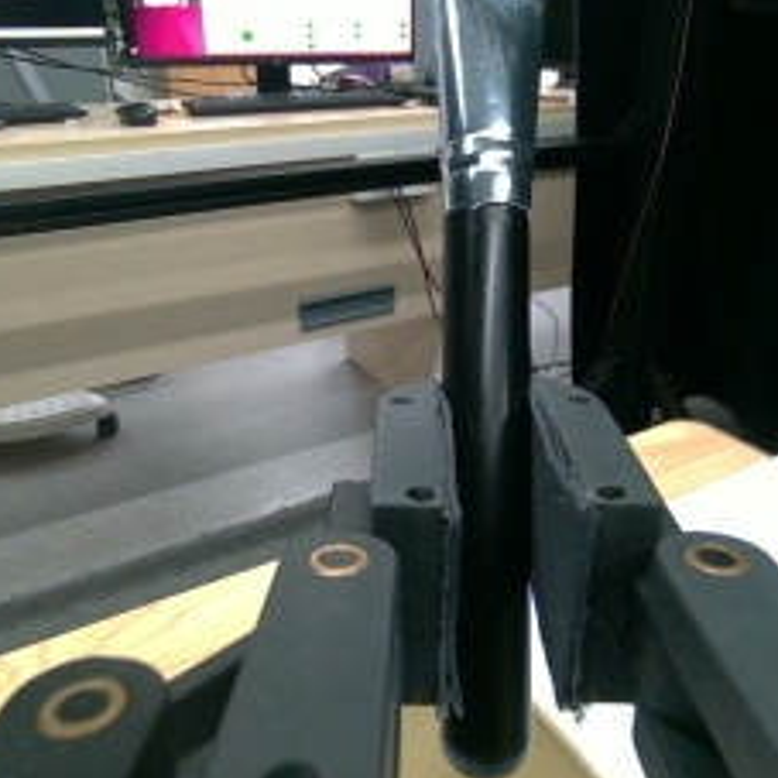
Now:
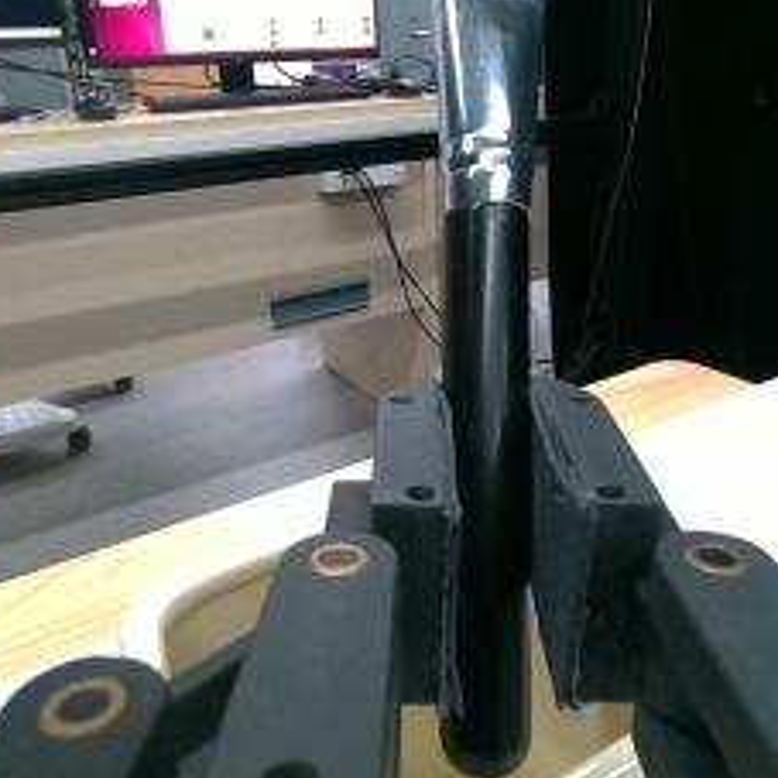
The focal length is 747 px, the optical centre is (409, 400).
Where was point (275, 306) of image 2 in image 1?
[303, 309]
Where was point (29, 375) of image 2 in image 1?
[67, 370]
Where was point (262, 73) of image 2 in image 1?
[298, 74]
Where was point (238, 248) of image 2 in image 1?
[270, 253]
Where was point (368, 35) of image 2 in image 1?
[404, 41]
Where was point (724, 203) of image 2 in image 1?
[750, 227]
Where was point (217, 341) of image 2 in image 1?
[246, 341]
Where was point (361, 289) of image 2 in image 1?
[388, 294]
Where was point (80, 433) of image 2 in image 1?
[109, 419]
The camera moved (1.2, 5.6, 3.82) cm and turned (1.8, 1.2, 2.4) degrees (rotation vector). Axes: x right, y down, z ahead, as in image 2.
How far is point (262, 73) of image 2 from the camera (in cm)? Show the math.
Same point in image 1: (298, 74)
Lens distortion: small
Without the rotation = (298, 74) rotated by (-1.8, -1.2, -2.4) degrees = (271, 106)
Disparity in y = 106 - 73 = 33 px
Pixels from centre = 106 - 400 = -294 px
Depth = (focal length * move down - pixels from centre * move ahead) / disparity = (747 * 5.6 - (-294) * 3.82) / 33 = (4183.2 - (-1123.08)) / 33 = 5306.28 / 33 = 160.8 cm
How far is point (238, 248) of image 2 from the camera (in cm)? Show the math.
Same point in image 1: (270, 253)
Lens distortion: small
Without the rotation = (270, 253) rotated by (-1.8, -1.2, -2.4) degrees = (249, 283)
Disparity in y = 283 - 248 = 35 px
Pixels from centre = 283 - 400 = -117 px
Depth = (focal length * move down - pixels from centre * move ahead) / disparity = (747 * 5.6 - (-117) * 3.82) / 35 = (4183.2 - (-446.94)) / 35 = 4630.14 / 35 = 132.3 cm
